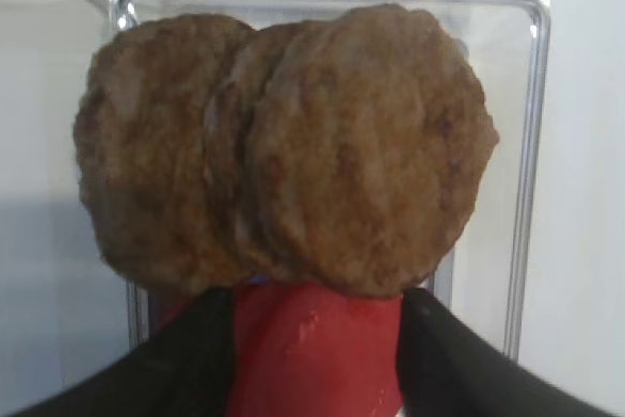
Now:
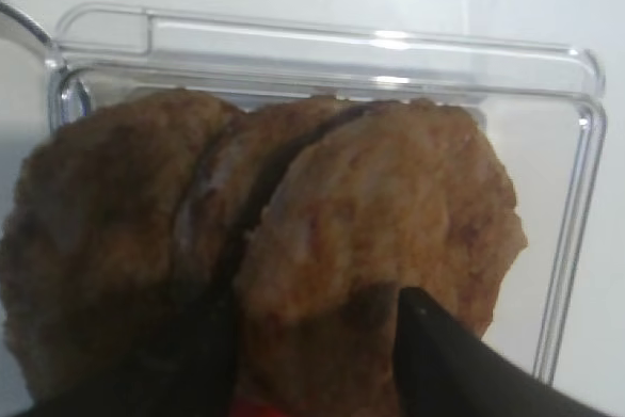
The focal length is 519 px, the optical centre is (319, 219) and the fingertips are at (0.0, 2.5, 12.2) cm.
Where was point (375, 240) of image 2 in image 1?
[357, 112]
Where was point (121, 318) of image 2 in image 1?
[166, 184]
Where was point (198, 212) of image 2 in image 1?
[222, 103]
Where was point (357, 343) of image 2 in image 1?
[347, 200]
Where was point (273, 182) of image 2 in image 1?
[275, 66]
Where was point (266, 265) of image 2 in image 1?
[268, 120]
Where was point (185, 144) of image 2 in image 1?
[210, 51]
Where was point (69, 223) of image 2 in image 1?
[126, 97]
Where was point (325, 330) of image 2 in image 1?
[319, 183]
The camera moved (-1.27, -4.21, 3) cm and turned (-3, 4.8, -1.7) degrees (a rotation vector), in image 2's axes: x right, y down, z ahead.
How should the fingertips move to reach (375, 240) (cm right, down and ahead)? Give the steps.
Same point in image 1: (357, 112)
Lens distortion: small
Without the rotation = (357, 112) rotated by (3, -4.8, 1.7) degrees = (317, 84)
Shift in y = 84 − 240 = -156 px
Pixels from centre = 84 − 219 = -135 px
Depth = (focal length × move down − pixels from centre × move ahead) ÷ shift = (519 × (-4.21) − (-135) × 3) ÷ (-156) = (-2184.99 − (-405)) ÷ (-156) = -1779.99 ÷ (-156) = 11.4 cm
Right of the camera = (x − centre x) × depth ÷ focal length = (375 − 319) × 11.4 ÷ 519 = 1.2 cm
Down from the camera = (y − centre y) × depth ÷ focal length = (240 − 219) × 11.4 ÷ 519 = 0.5 cm
Offset = (right, down, depth) − fingertips = (1.2, 0.5, 11.4) − (0.0, 2.5, 12.2) = (1.2, -2.0, -0.8) cm
If I closed now, would that point be between the fingertips? no
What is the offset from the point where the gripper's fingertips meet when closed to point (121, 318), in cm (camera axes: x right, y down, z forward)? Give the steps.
Same point in image 1: (166, 184)
Lens distortion: small
Without the rotation = (166, 184) rotated by (3, -4.8, 1.7) degrees = (118, 150)
Shift in y = 150 − 318 = -168 px
Pixels from centre = 150 − 219 = -69 px
Depth = (focal length × move down − pixels from centre × move ahead) ÷ shift = (519 × (-4.21) − (-69) × 3) ÷ (-168) = (-2184.99 − (-207)) ÷ (-168) = -1977.99 ÷ (-168) = 11.8 cm
Right of the camera = (x − centre x) × depth ÷ focal length = (121 − 319) × 11.8 ÷ 519 = -4.5 cm
Down from the camera = (y − centre y) × depth ÷ focal length = (318 − 219) × 11.8 ÷ 519 = 2.3 cm
Offset = (right, down, depth) − fingertips = (-4.5, 2.3, 11.8) − (0.0, 2.5, 12.2) = (-4.5, -0.2, -0.4) cm
If I closed now, would that point be between the fingertips? maybe
